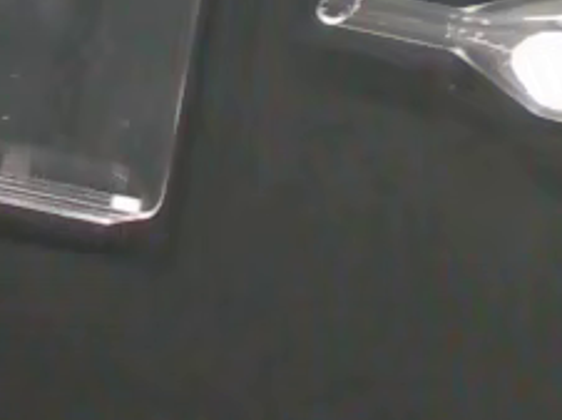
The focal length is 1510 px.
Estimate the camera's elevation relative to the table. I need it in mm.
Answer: 353
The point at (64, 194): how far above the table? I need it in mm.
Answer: 0
